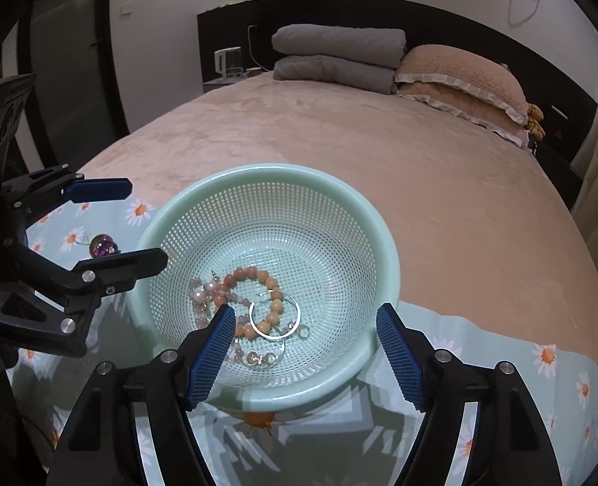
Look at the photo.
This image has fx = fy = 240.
In this picture, how far from the camera is the spot at pixel (336, 103)? Reply in plain English.
0.68 m from the camera.
I want to know how far the spot at pixel (212, 232) is from the camera. Reply in plain English.
It's 0.24 m away.
Does the spot at pixel (317, 63) or the spot at pixel (234, 79) sit farther from the camera? Reply in plain English.
Farther: the spot at pixel (234, 79)
camera to the spot at pixel (105, 218) distance pls
Reply in plain English.
Estimated at 0.31 m.
